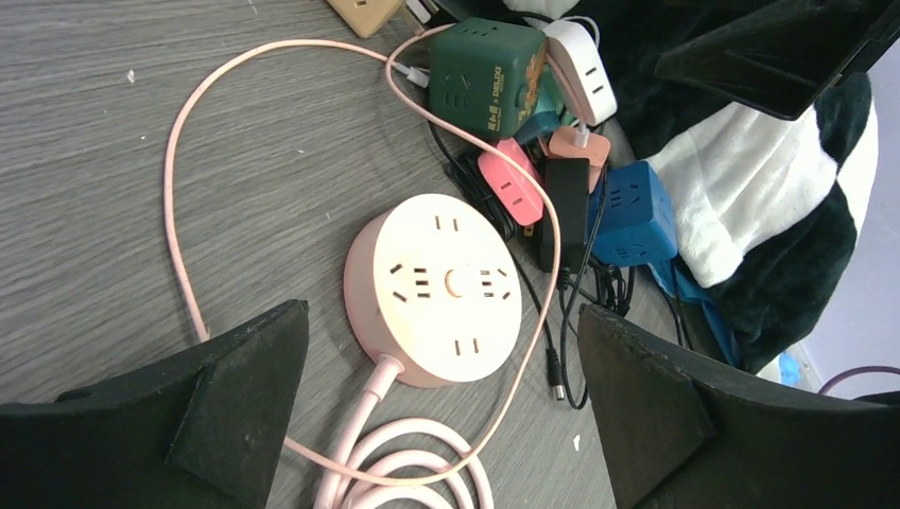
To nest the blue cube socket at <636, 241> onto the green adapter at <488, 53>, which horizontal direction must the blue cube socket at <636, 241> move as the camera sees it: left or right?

left

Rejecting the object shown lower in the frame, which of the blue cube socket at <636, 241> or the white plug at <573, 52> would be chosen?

the white plug

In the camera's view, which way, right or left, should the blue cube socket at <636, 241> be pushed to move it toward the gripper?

left

